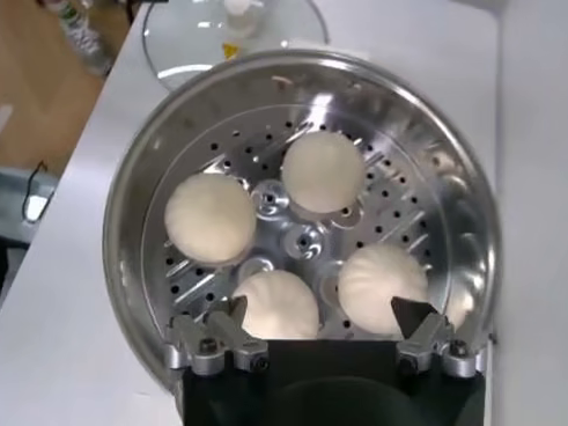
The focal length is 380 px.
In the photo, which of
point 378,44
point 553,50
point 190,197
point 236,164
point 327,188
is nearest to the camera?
point 190,197

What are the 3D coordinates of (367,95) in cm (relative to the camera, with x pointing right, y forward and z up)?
(7.6, 34.7, 10.7)

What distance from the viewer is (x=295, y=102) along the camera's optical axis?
0.378m

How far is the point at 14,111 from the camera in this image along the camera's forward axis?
1.380 metres

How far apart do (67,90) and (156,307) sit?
1.400m

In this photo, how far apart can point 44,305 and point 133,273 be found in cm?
23.9

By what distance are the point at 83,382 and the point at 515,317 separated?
1.675 feet

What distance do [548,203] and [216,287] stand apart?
16.11 inches

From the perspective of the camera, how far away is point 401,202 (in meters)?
0.365

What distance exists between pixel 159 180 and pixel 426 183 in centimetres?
24.8

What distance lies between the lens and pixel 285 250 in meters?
0.343

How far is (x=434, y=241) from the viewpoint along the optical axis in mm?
354

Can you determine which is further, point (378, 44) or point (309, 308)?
point (378, 44)

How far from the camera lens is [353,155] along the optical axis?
333 mm

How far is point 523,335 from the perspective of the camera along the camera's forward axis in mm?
435

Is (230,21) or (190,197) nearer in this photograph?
(190,197)

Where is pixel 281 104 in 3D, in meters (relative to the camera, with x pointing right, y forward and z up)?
(-0.002, 0.379, 0.106)

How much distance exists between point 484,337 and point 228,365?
0.212 meters

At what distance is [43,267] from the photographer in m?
0.470

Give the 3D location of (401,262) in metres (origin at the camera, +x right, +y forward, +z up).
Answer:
(0.094, 0.301, -0.039)

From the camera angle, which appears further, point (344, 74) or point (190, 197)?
point (344, 74)

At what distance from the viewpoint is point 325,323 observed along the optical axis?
32.7cm

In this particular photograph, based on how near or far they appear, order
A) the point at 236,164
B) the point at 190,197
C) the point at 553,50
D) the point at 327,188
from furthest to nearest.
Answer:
the point at 553,50, the point at 236,164, the point at 327,188, the point at 190,197
